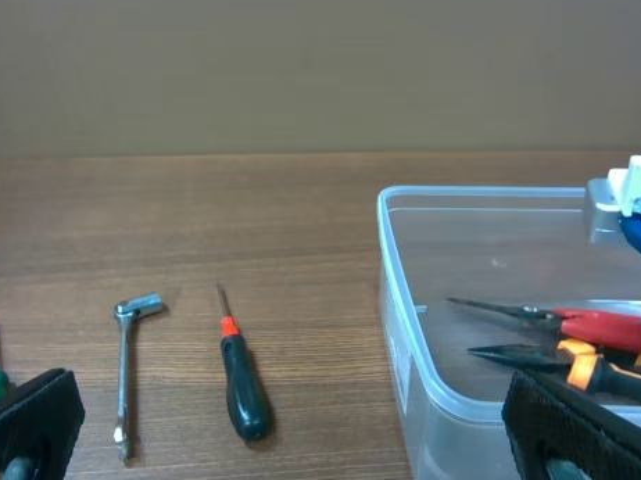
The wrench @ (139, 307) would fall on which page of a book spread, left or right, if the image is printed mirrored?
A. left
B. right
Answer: B
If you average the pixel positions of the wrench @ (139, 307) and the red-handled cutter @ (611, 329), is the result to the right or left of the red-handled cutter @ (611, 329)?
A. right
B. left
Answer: B
